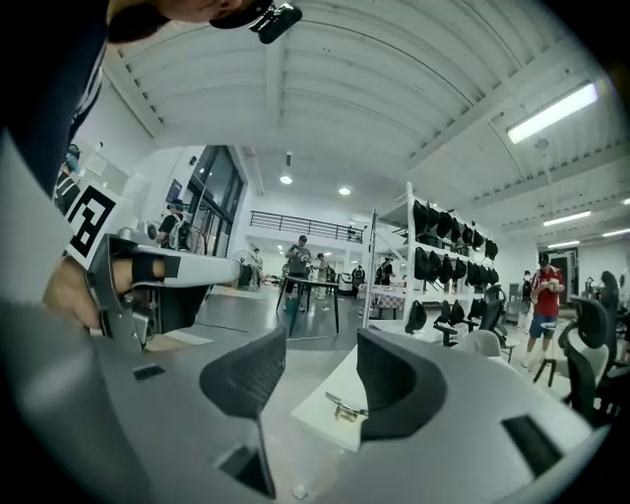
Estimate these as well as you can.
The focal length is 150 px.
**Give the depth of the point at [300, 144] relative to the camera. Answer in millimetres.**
That's 1649mm.

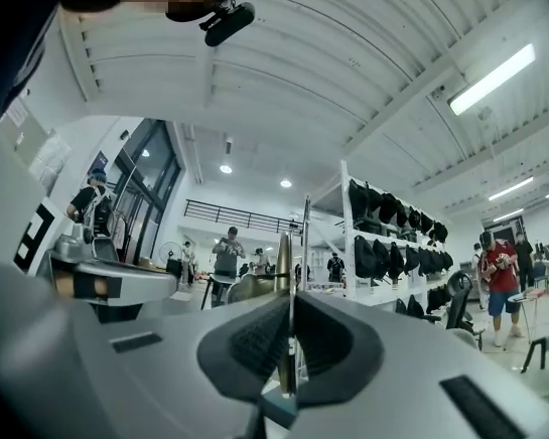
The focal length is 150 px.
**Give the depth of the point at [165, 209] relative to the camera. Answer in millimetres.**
That's 5219mm.

